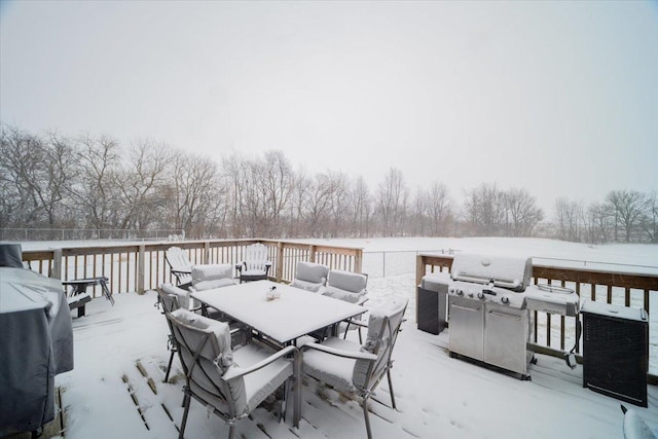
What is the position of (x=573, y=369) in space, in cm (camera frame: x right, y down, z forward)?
(244, 150, 245)

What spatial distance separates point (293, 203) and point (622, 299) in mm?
14539

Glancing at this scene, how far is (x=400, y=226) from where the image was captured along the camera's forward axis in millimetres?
19859

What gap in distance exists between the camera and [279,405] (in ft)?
6.34

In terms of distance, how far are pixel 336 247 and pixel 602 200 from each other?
37.7 feet

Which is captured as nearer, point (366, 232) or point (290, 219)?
point (290, 219)

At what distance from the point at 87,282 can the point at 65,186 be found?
12.3m

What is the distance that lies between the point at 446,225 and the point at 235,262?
55.7 ft

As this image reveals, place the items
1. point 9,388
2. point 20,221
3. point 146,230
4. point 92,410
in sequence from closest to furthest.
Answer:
point 9,388, point 92,410, point 20,221, point 146,230

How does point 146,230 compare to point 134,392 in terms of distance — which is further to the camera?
point 146,230

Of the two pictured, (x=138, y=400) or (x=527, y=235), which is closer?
(x=138, y=400)

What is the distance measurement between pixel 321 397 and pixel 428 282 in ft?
5.65

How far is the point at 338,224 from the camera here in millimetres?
17266

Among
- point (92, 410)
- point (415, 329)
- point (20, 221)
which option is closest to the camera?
point (92, 410)

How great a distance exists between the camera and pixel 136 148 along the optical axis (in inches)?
539

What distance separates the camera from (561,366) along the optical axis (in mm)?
2549

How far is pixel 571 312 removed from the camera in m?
2.12

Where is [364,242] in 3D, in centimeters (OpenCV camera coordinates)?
(245, 156, 1691)

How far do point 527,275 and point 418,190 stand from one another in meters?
18.9

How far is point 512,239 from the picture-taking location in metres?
14.6

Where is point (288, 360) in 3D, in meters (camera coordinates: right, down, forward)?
(-0.29, 1.02, 1.78)

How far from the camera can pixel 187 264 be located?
15.5ft

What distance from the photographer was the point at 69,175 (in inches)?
468
